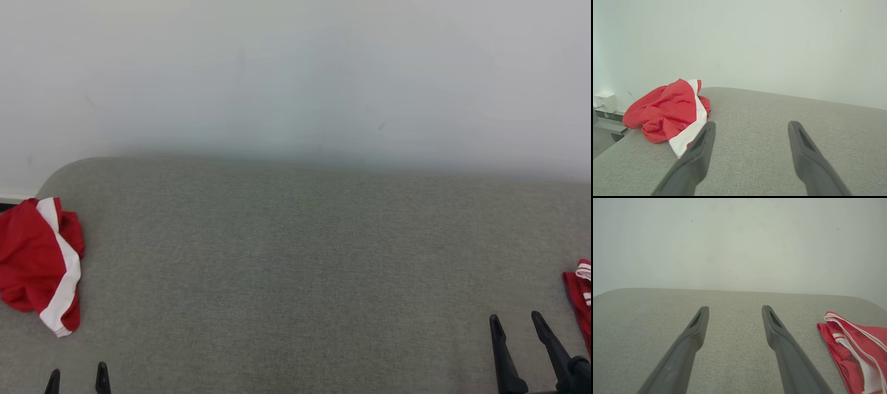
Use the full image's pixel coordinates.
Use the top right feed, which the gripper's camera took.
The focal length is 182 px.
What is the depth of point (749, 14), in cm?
61.9
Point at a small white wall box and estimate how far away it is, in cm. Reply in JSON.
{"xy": [605, 100], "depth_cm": 84.3}
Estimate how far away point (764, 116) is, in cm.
39.4
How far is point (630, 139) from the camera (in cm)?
32.5
